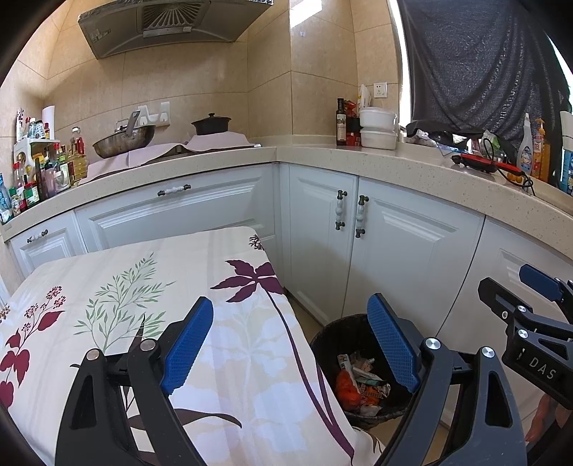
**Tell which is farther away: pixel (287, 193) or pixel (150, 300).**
The more distant is pixel (287, 193).

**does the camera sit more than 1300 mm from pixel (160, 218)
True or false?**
false

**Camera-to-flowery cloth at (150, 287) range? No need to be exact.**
It's roughly 317 mm from the lens.

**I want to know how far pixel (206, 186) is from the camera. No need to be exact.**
I'd say 722 mm.

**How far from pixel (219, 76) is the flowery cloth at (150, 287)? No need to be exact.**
Roughly 1280 mm.

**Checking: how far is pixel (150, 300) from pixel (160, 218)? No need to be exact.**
Just about 475 mm.

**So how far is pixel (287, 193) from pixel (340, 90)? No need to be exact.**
Just about 656 mm.

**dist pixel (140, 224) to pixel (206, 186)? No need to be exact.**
It's about 274 mm.

